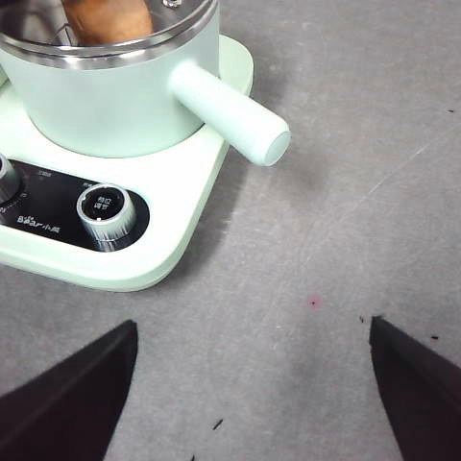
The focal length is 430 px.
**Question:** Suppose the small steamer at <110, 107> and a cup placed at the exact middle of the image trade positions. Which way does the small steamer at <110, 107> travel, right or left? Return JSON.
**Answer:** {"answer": "right"}

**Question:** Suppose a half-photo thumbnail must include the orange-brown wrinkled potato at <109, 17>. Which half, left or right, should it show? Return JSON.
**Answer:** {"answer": "left"}

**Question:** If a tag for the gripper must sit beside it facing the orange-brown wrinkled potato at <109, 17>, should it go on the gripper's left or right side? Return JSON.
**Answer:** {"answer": "left"}

